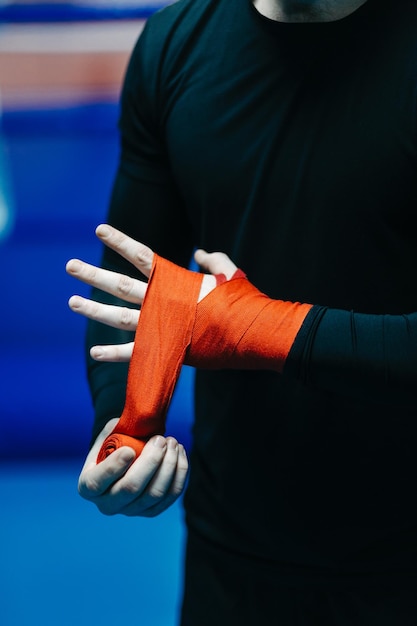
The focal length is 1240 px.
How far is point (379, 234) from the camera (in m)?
1.37
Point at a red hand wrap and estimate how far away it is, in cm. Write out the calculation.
Position in the image: (197, 341)
Opposite edges: (97, 459), (261, 293)
Size in pixels = √((261 − 97)² + (459 − 293)²) = 233 px
Real size ≈ 24.5 cm
Distance = focal length × real size ÷ size in pixels = 1240 × 24.5 ÷ 233 = 130.4 cm
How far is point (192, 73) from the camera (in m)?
1.48
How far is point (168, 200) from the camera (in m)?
1.55
